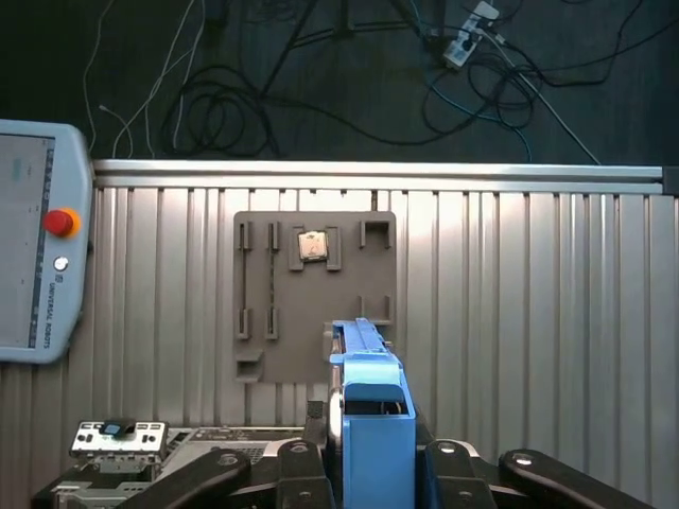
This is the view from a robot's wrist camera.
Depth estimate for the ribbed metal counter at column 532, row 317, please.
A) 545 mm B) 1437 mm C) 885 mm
A) 545 mm
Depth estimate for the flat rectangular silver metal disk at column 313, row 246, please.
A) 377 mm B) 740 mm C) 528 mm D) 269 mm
C) 528 mm
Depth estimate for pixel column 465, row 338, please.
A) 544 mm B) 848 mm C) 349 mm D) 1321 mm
A) 544 mm
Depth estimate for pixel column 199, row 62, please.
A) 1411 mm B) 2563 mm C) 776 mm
A) 1411 mm
